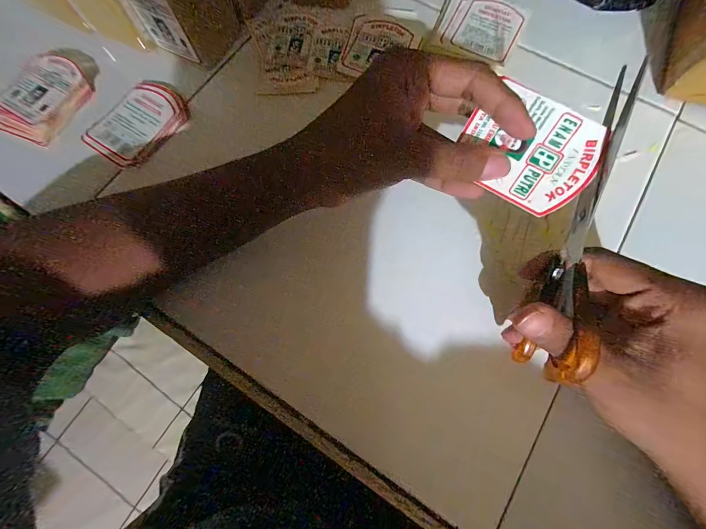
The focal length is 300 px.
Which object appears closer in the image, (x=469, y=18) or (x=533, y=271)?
(x=533, y=271)

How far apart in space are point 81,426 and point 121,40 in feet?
3.323

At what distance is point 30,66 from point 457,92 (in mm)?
358

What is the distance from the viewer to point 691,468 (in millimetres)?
153

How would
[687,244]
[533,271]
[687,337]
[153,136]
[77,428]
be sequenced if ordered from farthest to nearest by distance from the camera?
[77,428] → [687,244] → [153,136] → [533,271] → [687,337]

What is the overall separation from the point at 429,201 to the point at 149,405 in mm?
1093

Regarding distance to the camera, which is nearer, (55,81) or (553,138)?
(553,138)

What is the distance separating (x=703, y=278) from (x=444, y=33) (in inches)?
17.77

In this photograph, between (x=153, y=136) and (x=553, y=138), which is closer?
(x=553, y=138)

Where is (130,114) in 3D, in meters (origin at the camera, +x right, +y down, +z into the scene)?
(-0.202, -0.136, 0.276)

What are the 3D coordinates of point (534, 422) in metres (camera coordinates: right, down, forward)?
(0.132, 0.114, 0.220)

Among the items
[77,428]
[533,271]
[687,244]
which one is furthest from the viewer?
[77,428]

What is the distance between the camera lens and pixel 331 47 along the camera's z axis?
306mm

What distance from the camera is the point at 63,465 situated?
32.42 inches

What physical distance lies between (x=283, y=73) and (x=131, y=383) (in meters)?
1.011

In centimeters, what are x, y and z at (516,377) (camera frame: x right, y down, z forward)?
(12.6, 8.7, 23.5)

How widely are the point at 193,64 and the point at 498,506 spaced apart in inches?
17.40

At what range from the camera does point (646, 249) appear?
0.452 meters

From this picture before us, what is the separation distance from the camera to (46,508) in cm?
81.0

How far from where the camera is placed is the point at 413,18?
0.310m

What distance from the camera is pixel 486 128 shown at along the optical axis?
0.580 feet

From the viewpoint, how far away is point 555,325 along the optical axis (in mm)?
146

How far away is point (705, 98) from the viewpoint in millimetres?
266
